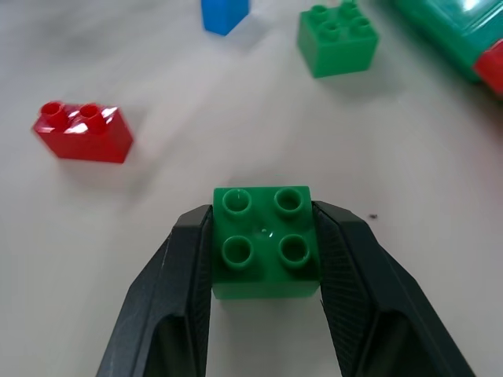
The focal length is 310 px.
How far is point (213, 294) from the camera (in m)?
0.10
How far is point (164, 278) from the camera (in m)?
0.06
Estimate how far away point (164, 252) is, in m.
0.07
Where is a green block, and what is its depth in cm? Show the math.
Pixel: (265, 243)
Opposite edges: (264, 187), (266, 298)
Span in the image = sqrt((266 - 264)^2 + (298 - 187)^2) = 111 px
Actual span: about 3.5 cm
Depth = focal length * actual span / span in the image = 310 * 3.5 / 111 = 9.8 cm
